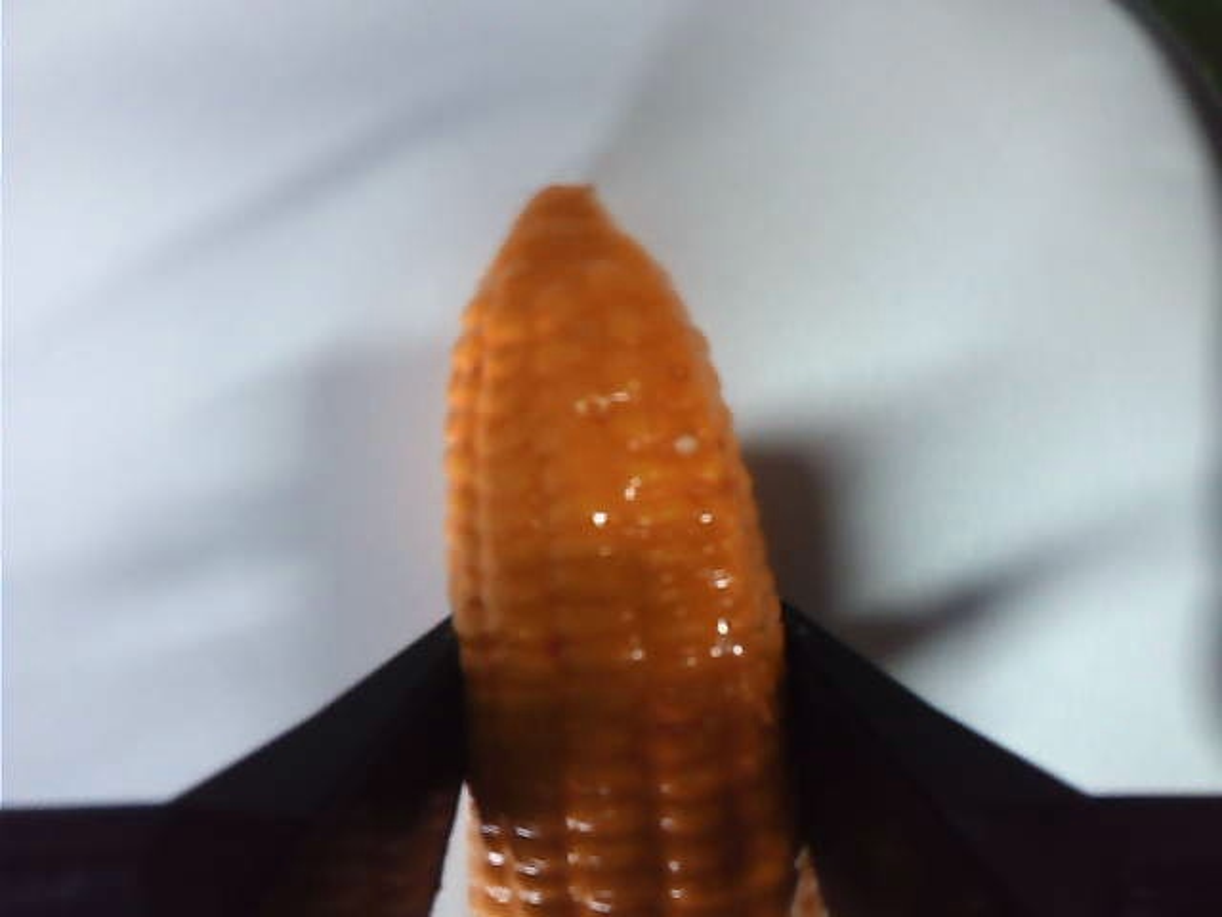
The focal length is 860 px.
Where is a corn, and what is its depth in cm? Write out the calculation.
Pixel: (617, 612)
Endpoints: (451, 565), (763, 545)
Size in the image = √((763 − 451)² + (565 − 545)²) = 313 px
Physical size ≈ 3.9 cm
Distance = focal length × physical size / size in the image = 860 × 3.9 / 313 = 10.7 cm
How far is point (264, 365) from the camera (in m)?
0.147
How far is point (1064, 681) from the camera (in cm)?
14.5
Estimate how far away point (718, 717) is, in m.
0.100
